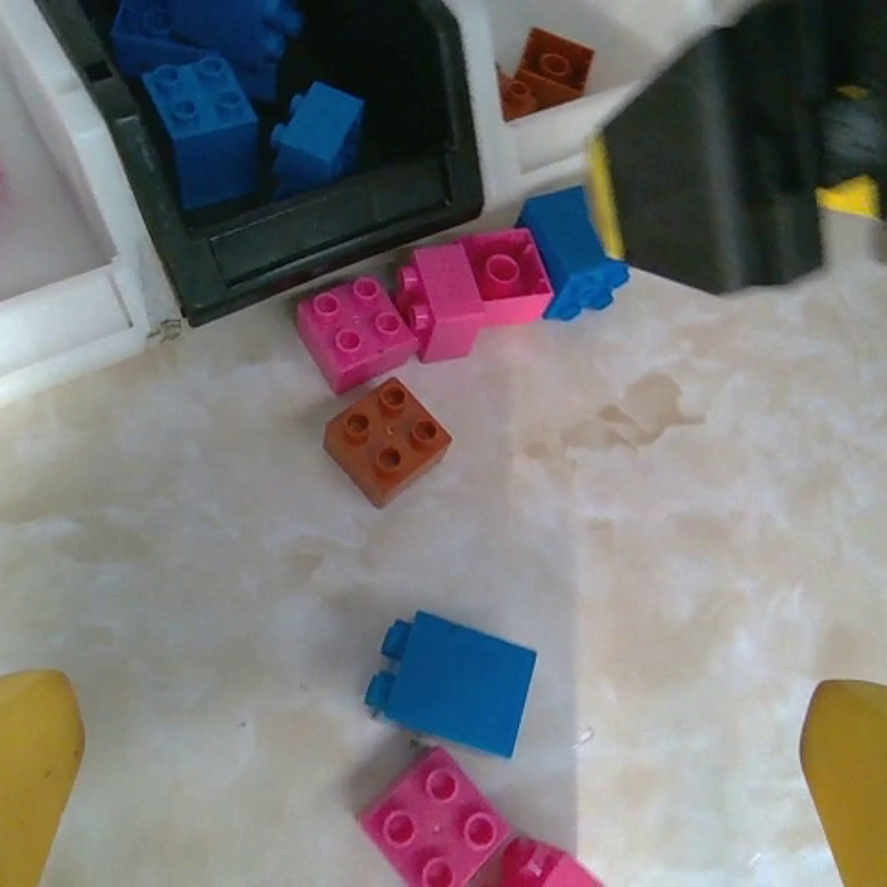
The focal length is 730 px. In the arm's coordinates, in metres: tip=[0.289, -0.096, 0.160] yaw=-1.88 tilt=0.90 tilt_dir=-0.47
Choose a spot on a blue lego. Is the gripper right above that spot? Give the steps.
Blue lego: pixel (457, 686)
Going straight down, the gripper lands at: (342, 754)
Gap right in the image ≈ 0.029 m
Gap up in the image ≈ 0.018 m
Image right, in the arm's axes = (cos(yaw), sin(yaw)) = (cos(-1.88), sin(-1.88)) = (-0.304, -0.953)
Image up, in the arm's axes = (-sin(yaw), cos(yaw)) = (0.953, -0.304)
Move = gap right · image right + gap up · image up = 0.029 · (-0.304, -0.953) + 0.018 · (0.953, -0.304) = (0.008, -0.033) m
Target = tip + move = (0.289, -0.096) + (0.008, -0.033) = (0.297, -0.129) m
Distance to move = √(0.008² + (-0.033)²) = 0.034 m
Lined up (within 0.02 m)? 0.034 ≥ 0.02, so no
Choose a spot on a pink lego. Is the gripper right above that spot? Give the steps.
Pink lego: pixel (438, 821)
Going straight down, the gripper lands at: (342, 754)
Gap right in the image ≈ 0.027 m
Gap up in the image ≈ -0.018 m
Image right, in the arm's axes = (cos(yaw), sin(yaw)) = (cos(-1.88), sin(-1.88)) = (-0.304, -0.953)
Image up, in the arm's axes = (-sin(yaw), cos(yaw)) = (0.953, -0.304)
Move = gap right · image right + gap up · image up = 0.027 · (-0.304, -0.953) + (-0.018) · (0.953, -0.304) = (-0.025, -0.020) m
Target = tip + move = (0.289, -0.096) + (-0.025, -0.020) = (0.264, -0.116) m
Distance to move = √((-0.025)² + (-0.020)²) = 0.032 m
Lined up (within 0.02 m)? 0.032 ≥ 0.02, so no
